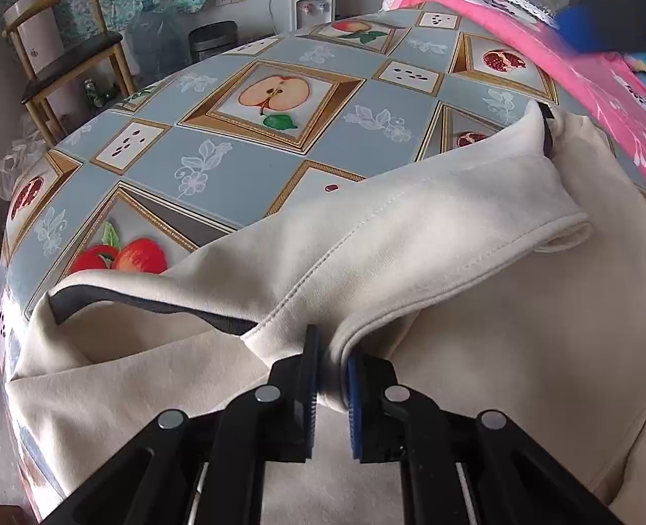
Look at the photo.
1. If I'm looking through this camera, how far away is the round table at [229, 158], in mm? Answer in JSON.
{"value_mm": 218}
2. Is it the dark bin at [213, 41] or the spot at pixel [563, 65] that's closer to the camera? Answer in JSON.
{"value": "spot at pixel [563, 65]"}
3. depth from camera for the spot at pixel [499, 316]
(in mm) Answer in JSON.
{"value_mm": 140}
4. How far away does the spot at pixel [164, 120] sit from the point where this was shot, in mm? Answer in JSON.
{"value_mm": 250}
5. From the camera's viewpoint, is the spot at pixel [291, 137] closer in than the spot at pixel [495, 54]? Answer in JSON.
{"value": true}
6. How far does the camera sit from the spot at pixel [443, 95], in mm? Answer in JSON.
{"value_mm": 264}
